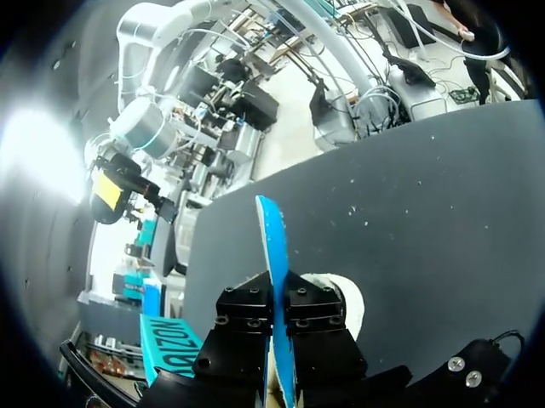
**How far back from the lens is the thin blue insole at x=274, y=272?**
approximately 9.8 cm

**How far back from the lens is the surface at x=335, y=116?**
approximately 86.4 cm

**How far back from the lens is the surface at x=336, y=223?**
approximately 21.1 cm

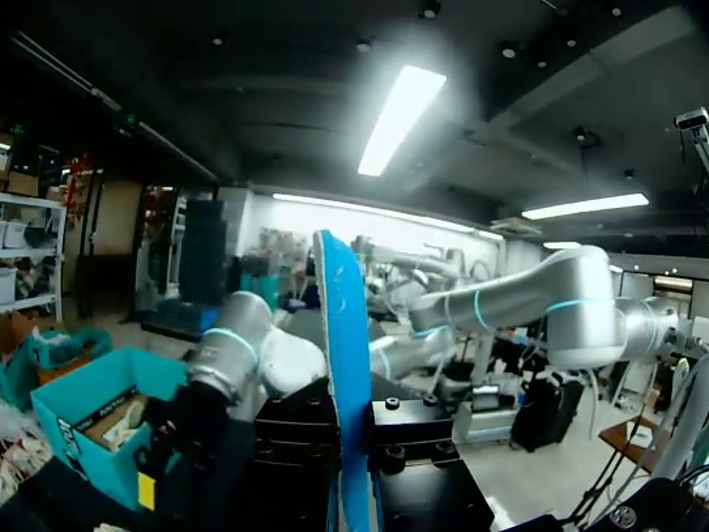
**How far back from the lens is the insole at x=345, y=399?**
approximately 8.7 cm

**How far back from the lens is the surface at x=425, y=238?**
approximately 501.1 cm

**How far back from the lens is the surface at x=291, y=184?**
approximately 461.5 cm

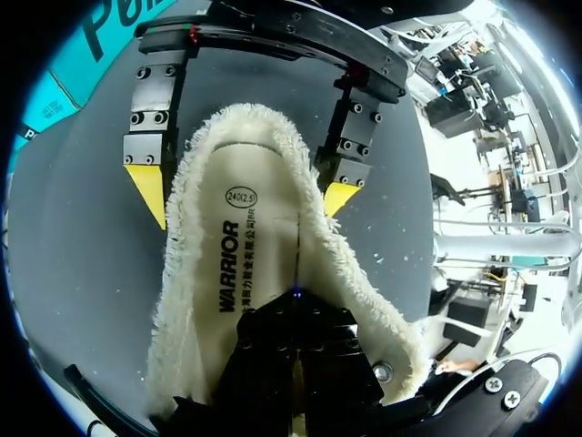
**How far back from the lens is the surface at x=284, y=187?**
approximately 9.9 cm

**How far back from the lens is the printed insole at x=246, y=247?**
approximately 9.6 cm

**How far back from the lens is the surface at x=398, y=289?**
approximately 17.2 cm

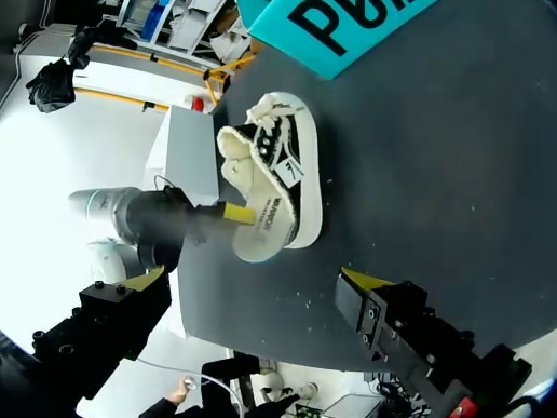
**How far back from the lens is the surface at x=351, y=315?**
approximately 8.7 cm

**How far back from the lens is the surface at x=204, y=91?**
approximately 209.8 cm

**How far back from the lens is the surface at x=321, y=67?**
approximately 28.2 cm

